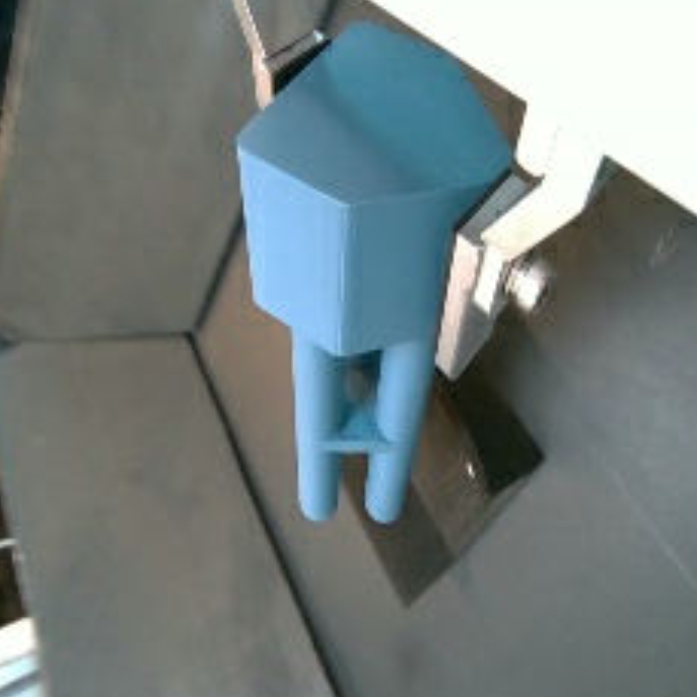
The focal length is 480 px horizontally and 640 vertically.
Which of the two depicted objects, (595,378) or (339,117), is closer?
(339,117)

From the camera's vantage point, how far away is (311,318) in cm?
13.6

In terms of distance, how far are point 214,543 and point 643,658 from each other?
1.076 feet

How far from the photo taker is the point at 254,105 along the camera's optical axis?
0.396 metres

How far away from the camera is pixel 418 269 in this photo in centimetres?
12.4

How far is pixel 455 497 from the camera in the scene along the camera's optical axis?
0.302 m

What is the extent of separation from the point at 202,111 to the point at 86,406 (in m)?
0.258

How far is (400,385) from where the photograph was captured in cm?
16.3

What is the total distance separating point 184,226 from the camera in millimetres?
450

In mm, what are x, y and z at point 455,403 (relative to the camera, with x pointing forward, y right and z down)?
(246, 55, 21)

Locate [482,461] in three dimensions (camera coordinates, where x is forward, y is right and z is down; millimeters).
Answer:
(228, 65, 41)

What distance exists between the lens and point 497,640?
0.293 m

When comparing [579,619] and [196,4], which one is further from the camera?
[196,4]

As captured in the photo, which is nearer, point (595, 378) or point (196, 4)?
point (595, 378)

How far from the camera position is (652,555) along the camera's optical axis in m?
0.237

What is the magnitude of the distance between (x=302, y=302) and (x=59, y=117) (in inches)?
15.89

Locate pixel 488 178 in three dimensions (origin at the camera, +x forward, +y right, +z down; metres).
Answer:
(0.114, 0.034, -0.031)

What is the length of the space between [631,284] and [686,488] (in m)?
0.079

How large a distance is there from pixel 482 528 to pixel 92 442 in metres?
0.382

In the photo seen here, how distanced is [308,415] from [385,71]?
0.301 feet

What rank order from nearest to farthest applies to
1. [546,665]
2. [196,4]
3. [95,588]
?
[546,665] → [196,4] → [95,588]

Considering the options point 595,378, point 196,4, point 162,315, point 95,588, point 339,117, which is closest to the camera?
point 339,117

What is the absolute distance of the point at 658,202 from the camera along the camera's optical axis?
23.2 cm
